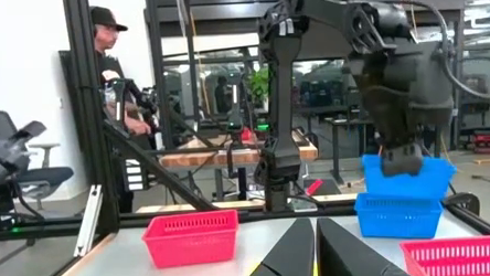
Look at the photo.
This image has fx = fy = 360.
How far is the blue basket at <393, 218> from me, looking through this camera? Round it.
24 in

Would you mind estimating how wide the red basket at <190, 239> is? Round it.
5 in

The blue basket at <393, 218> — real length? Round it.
5 in

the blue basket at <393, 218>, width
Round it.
3 in

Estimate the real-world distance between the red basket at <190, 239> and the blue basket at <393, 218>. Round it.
13 in

